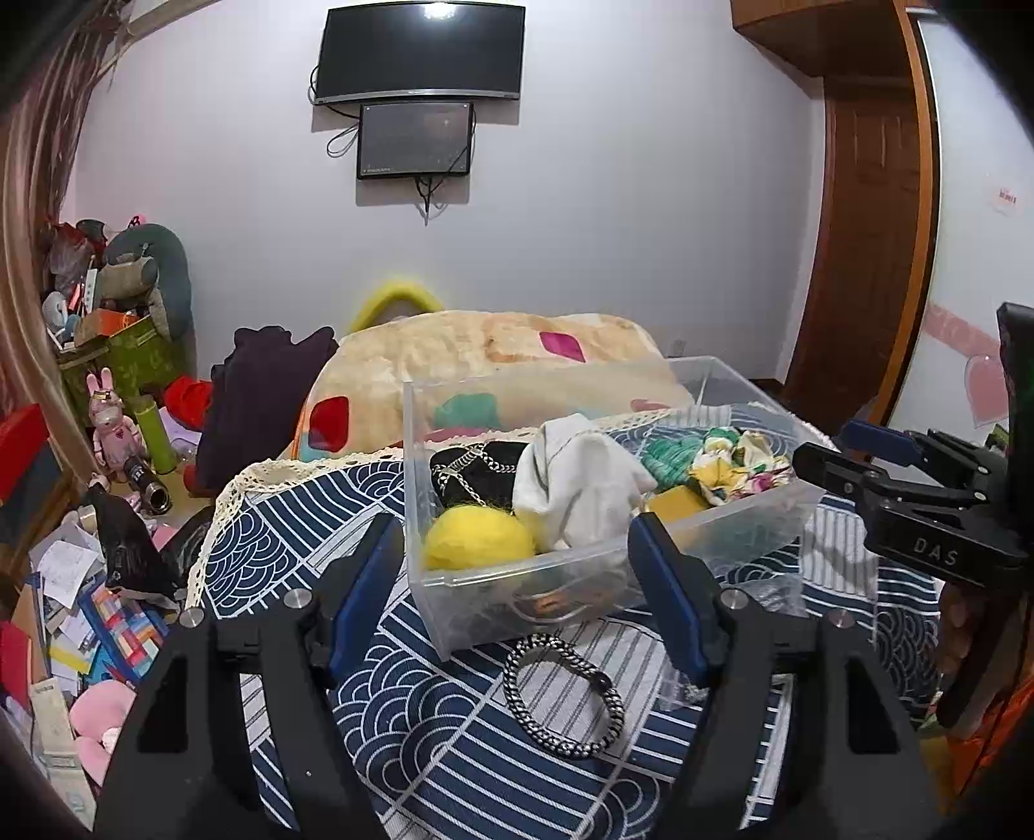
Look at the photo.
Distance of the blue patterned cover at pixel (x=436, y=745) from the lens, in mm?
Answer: 132 millimeters or so.
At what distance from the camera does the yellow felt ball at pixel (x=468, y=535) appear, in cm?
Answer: Its depth is about 15.2 centimeters.
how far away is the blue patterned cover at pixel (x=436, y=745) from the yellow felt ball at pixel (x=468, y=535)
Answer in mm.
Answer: Approximately 106 millimeters.
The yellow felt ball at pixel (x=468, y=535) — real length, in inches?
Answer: Roughly 1.7 inches.
